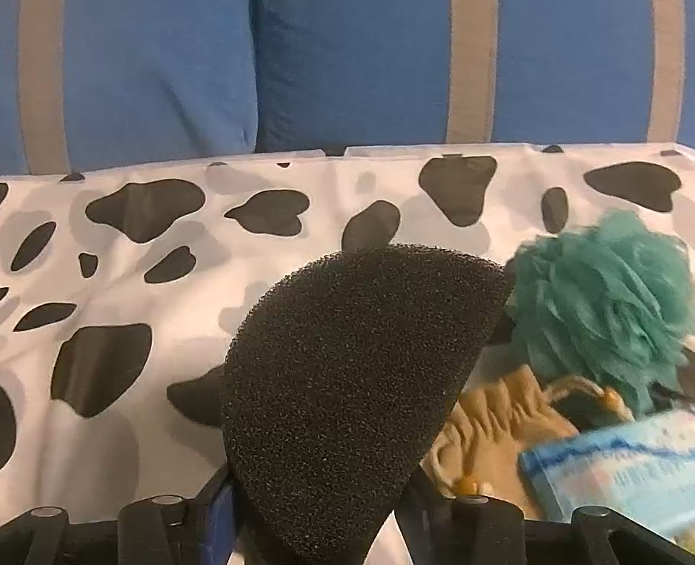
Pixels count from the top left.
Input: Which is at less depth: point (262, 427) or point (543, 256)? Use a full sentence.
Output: When point (262, 427) and point (543, 256) are compared by distance to the camera, the closer is point (262, 427).
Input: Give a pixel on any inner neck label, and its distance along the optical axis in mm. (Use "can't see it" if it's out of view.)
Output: can't see it
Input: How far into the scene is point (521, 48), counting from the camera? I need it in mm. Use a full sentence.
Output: From the lens, point (521, 48) is about 468 mm away.
